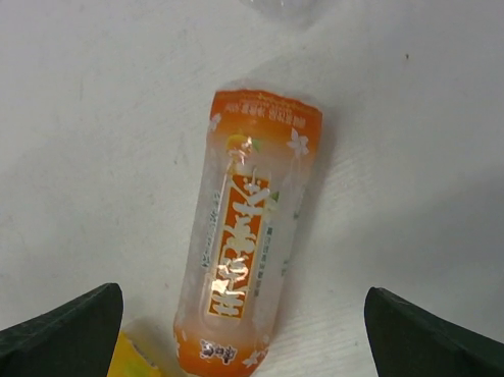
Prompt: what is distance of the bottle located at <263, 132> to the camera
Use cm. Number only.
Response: 20.9

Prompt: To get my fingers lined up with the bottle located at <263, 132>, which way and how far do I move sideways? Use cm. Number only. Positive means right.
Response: 1.0

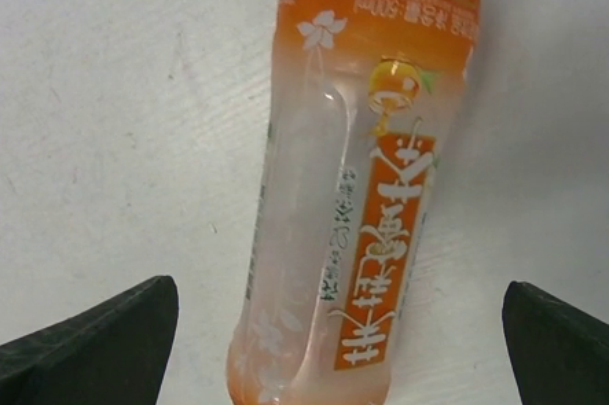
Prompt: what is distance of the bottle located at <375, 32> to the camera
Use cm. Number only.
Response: 14.5

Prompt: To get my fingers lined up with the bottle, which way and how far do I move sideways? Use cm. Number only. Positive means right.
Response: 1.0

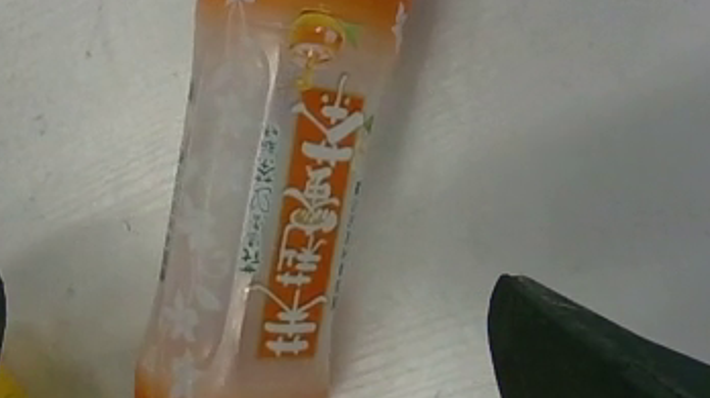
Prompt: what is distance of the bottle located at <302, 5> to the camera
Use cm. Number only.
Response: 21.9

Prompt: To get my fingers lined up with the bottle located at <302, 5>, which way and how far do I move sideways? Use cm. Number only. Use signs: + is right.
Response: 1.4

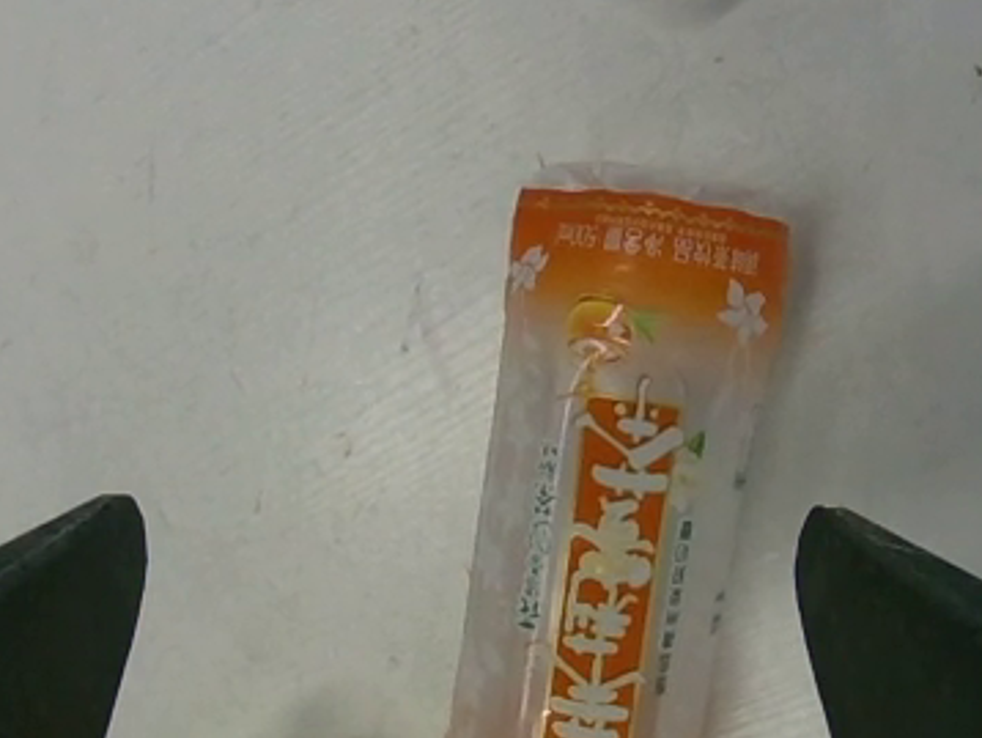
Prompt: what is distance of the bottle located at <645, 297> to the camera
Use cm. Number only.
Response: 23.0

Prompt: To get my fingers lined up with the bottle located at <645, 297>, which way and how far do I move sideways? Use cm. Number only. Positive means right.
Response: 3.6

